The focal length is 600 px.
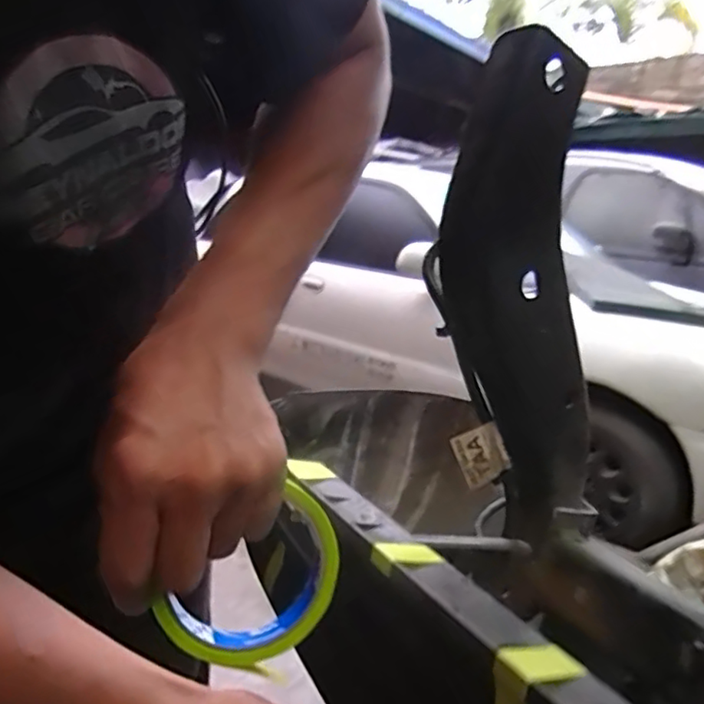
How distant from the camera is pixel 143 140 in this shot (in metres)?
0.23

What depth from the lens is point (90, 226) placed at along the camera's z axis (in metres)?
0.23

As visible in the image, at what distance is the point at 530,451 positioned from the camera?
1.492 ft

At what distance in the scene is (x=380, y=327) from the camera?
258.6 cm

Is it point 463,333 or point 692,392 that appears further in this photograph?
point 692,392

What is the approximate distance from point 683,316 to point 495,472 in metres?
1.98

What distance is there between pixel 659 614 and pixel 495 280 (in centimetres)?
24.8

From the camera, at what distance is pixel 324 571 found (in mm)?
316

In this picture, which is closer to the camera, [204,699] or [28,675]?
[28,675]

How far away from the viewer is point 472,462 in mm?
444

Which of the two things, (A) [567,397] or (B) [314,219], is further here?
(A) [567,397]

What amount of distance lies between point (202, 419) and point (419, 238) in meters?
2.15

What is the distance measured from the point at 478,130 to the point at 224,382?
22.9 centimetres

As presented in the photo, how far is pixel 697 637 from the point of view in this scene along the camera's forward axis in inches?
14.92

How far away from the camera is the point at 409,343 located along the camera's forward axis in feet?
8.30

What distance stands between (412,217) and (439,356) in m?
0.57

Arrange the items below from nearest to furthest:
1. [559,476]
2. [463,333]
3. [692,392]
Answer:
[463,333] < [559,476] < [692,392]

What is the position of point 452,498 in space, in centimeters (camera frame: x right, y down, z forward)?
(10.2, 14.9, 61.3)

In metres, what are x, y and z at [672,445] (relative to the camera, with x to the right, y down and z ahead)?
(0.984, 0.286, 1.854)

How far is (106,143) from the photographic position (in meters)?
0.22

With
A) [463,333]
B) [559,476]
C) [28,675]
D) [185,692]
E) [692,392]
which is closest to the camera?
[28,675]

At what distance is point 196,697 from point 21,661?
0.09m

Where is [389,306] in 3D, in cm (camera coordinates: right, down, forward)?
(15.9, -19.5, 257.9)
